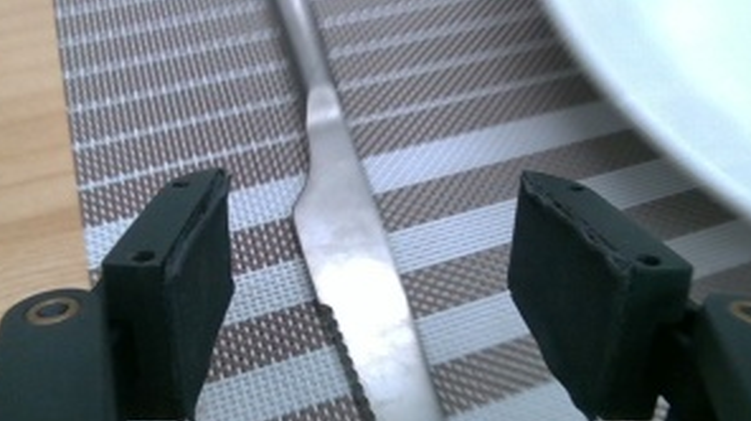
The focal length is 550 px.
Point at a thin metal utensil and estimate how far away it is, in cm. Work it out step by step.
Pixel: (336, 211)
Edge pixels: (300, 237), (377, 212)
Size in the image = sqrt((377 - 300)^2 + (237 - 212)^2) = 81 px
Actual size ≈ 2.1 cm
Distance = focal length * actual size / size in the image = 550 * 2.1 / 81 = 14.3 cm
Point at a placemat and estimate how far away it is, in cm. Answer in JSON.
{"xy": [473, 102], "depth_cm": 15.9}
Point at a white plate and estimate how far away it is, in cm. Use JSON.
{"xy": [711, 11], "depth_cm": 17.0}
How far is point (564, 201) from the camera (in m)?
0.09
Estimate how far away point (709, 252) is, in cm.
14.1
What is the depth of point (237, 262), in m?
0.13
